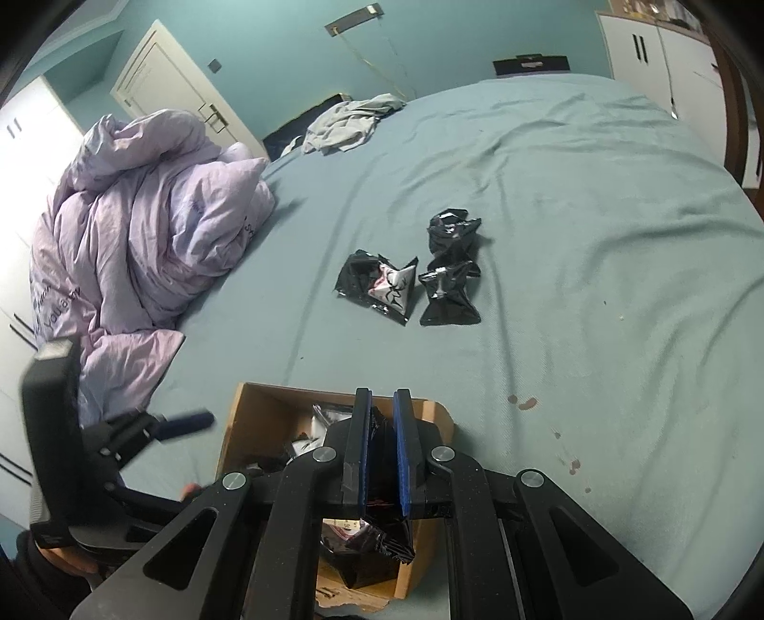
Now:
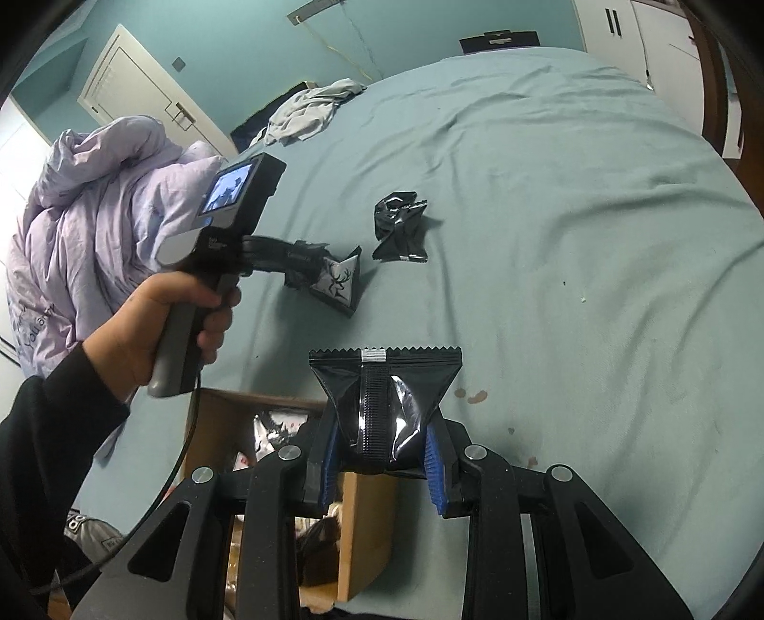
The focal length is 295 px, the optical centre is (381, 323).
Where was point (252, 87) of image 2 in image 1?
[287, 96]
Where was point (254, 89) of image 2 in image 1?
[289, 97]
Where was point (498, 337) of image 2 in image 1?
[547, 350]
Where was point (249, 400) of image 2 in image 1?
[300, 396]
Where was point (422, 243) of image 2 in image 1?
[475, 259]
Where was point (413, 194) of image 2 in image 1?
[465, 212]
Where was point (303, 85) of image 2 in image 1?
[339, 97]
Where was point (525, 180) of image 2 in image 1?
[567, 206]
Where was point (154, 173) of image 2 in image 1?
[195, 168]
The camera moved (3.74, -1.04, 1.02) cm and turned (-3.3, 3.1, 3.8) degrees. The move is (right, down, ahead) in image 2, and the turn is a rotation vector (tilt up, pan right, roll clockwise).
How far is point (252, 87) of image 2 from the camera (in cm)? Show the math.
Same point in image 1: (287, 96)
Lens distortion: too large to triangulate
Depth ≈ 130.3 cm
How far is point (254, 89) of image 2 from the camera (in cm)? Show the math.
Same point in image 1: (289, 97)
Lens distortion: too large to triangulate
Depth ≈ 131.5 cm
